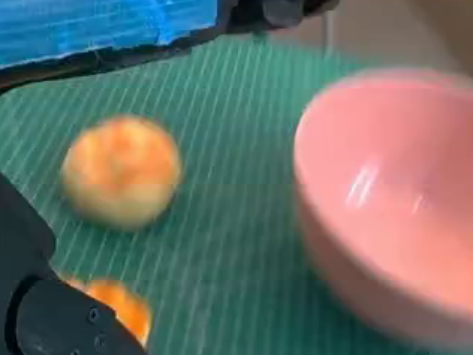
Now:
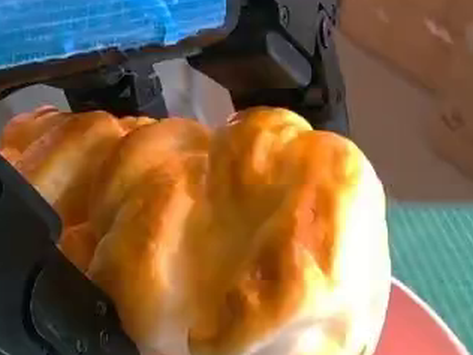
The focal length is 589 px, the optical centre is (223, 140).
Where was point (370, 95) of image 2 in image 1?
out of view
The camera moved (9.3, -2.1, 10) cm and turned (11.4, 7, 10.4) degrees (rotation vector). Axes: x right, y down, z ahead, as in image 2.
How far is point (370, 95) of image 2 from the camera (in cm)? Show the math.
Same point in image 1: out of view, so can't triangulate
Depth by eye ≈ 227.8 cm
